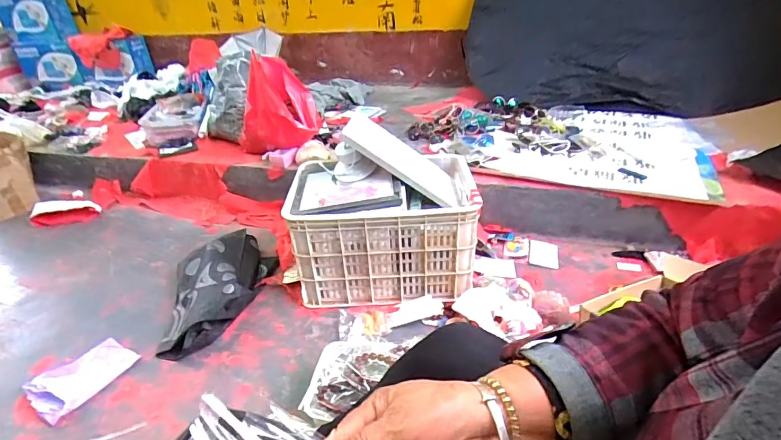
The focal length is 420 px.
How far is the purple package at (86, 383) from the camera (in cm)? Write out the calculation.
Endpoints: (33, 409), (121, 344)
True size ~ 25.8 cm
Size in pixels = sqrt((121 - 33)**2 + (409 - 344)**2) = 109 px
Distance = focal length * true size / size in pixels = 420 * 25.8 / 109 = 99.4 cm
